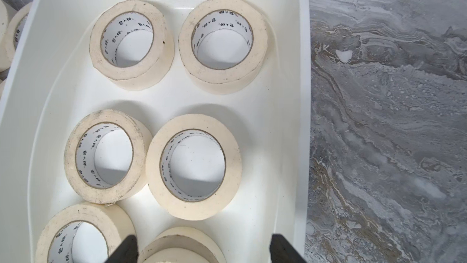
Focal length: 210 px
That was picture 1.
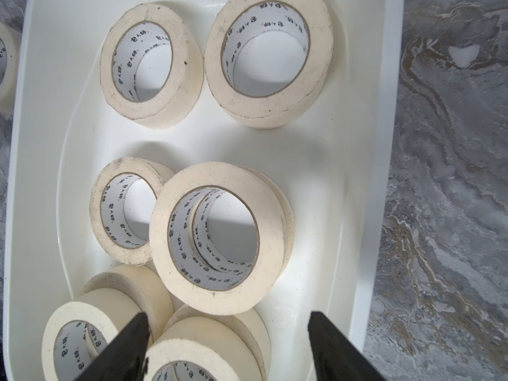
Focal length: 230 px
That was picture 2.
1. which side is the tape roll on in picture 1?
left
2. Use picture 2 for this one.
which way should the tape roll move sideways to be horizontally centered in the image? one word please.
right
